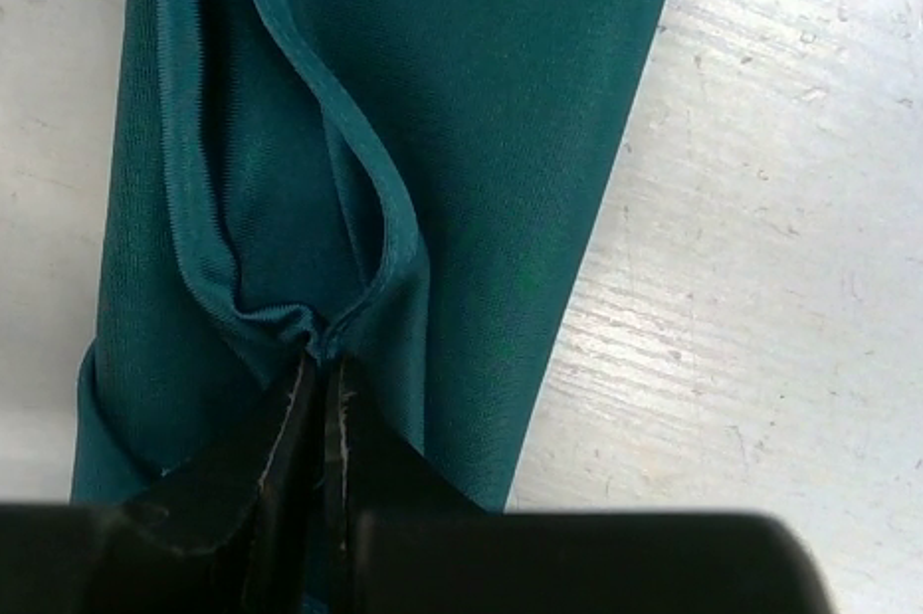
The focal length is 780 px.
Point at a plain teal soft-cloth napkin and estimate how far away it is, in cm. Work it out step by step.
Location: (393, 2)
Opposite edges: (117, 123), (607, 174)
Apparent span = √((607 - 117)² + (174 - 123)²) = 493 px
Actual span ≈ 8.8 cm
Distance = focal length × actual span / apparent span = 780 × 8.8 / 493 = 13.9 cm
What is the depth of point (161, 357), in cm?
15.3
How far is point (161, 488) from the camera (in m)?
0.08
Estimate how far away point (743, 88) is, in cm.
13.1
